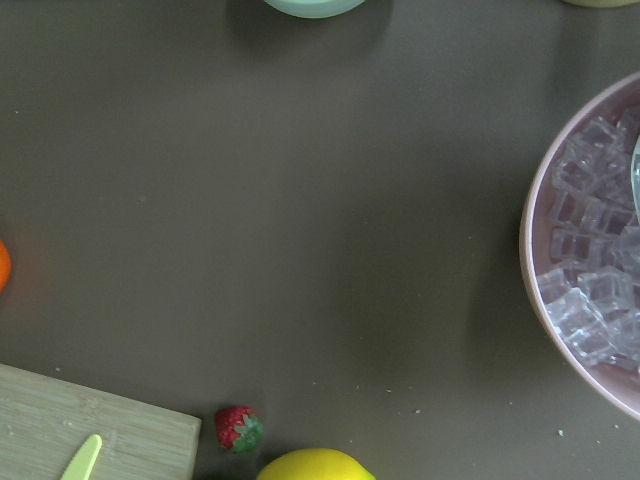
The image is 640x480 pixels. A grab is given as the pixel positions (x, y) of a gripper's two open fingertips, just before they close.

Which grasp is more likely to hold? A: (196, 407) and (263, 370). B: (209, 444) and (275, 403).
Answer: B

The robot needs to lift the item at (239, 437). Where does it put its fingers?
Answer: [[215, 443], [268, 404]]

